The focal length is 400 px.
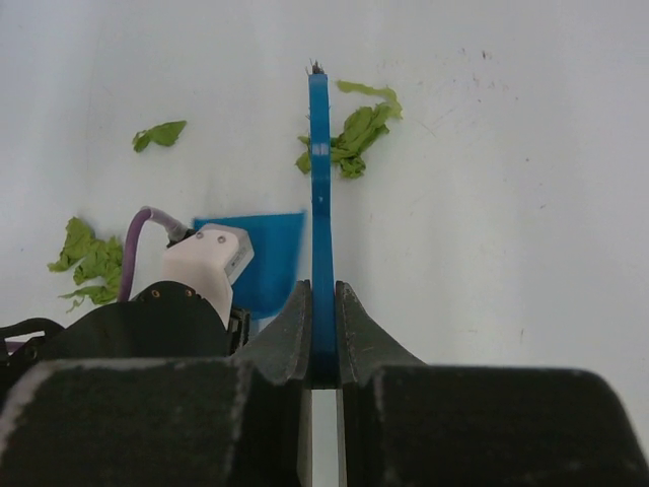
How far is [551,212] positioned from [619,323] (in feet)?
0.361

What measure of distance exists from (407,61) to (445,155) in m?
0.121

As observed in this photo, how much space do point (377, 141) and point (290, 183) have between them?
0.103 m

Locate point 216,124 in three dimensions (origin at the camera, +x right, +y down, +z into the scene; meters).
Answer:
(-0.129, -0.136, 0.467)

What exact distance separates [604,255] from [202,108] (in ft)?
1.494

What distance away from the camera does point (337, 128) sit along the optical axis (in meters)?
0.428

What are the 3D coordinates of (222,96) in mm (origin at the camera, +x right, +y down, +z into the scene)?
(-123, -172, 475)

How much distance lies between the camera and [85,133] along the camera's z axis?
512 millimetres

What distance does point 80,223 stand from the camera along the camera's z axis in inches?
18.30

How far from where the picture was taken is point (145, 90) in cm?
50.5

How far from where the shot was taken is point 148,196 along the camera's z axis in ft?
1.525

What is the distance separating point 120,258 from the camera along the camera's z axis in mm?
445

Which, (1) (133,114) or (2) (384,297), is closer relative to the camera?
(2) (384,297)

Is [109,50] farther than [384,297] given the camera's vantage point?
Yes

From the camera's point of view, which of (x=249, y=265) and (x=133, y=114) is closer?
(x=249, y=265)

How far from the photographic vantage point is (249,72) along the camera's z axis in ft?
1.558

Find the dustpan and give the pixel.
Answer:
[259, 259]

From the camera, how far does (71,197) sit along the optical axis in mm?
491
